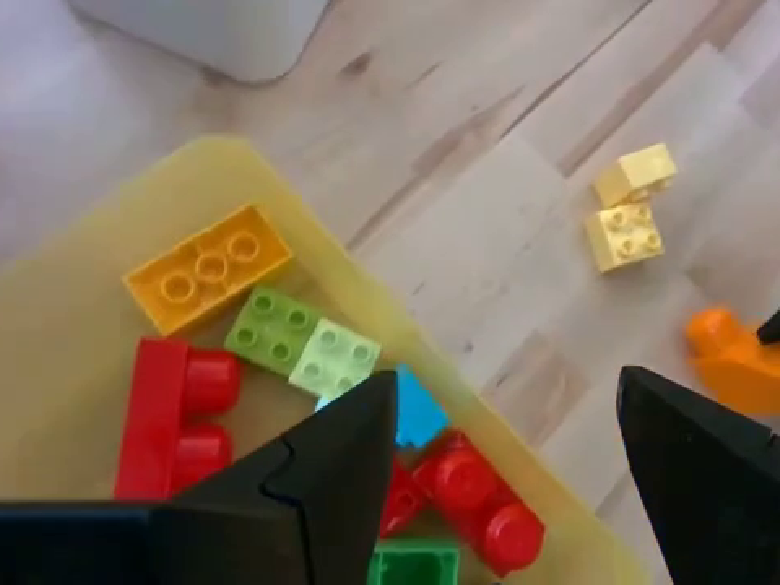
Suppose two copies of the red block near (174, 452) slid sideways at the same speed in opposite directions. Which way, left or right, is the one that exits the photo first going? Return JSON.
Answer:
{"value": "left"}
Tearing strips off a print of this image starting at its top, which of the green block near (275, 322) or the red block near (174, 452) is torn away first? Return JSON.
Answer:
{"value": "the green block"}
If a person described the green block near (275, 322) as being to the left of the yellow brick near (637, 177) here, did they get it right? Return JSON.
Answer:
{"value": "yes"}
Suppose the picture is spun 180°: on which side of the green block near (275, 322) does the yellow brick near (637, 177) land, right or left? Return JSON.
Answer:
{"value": "left"}
